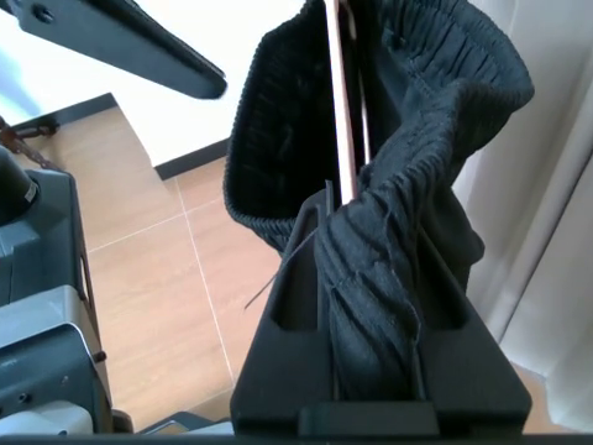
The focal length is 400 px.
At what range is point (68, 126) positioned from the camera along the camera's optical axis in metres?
2.299

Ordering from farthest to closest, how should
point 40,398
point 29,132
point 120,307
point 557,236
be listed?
point 29,132 > point 120,307 > point 557,236 > point 40,398

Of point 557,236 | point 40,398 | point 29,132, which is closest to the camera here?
point 40,398

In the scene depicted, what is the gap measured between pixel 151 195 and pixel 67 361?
4.907 feet

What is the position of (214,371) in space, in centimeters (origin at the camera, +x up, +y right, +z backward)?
(-45.8, -25.2, -123.0)

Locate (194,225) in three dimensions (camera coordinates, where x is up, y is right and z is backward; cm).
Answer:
(-1.2, -41.5, -164.4)

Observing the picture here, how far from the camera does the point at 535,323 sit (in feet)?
3.236

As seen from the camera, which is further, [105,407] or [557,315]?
[557,315]

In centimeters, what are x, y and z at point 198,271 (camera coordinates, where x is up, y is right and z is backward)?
(-18.0, -36.3, -149.1)

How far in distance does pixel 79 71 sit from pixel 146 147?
0.796m

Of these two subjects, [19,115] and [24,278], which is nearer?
[24,278]

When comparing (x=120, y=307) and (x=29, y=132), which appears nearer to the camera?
(x=120, y=307)

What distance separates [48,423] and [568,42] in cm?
88.1

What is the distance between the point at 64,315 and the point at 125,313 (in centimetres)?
110.5

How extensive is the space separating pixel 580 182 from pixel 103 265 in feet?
5.152

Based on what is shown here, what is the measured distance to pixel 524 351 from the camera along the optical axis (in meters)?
1.099

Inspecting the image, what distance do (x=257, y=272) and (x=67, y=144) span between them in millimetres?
1443

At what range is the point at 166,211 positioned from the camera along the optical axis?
1.724m

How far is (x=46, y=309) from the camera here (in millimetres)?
408

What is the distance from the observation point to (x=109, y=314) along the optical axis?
4.672 ft

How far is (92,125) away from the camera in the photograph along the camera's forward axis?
7.463 ft

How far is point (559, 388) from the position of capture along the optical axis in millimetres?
1023

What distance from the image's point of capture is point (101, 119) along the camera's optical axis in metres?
2.310
